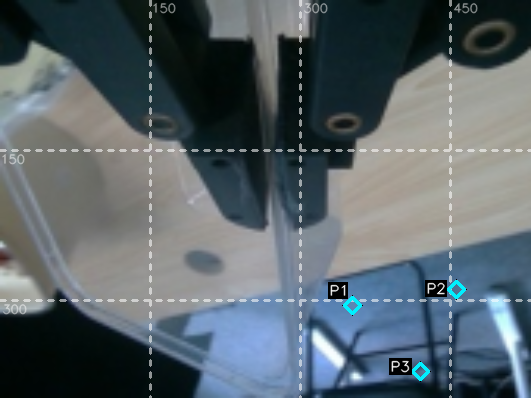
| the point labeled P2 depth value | 5ft |
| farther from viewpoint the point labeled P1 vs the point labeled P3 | the point labeled P3 |
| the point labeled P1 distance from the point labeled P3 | 2ft |
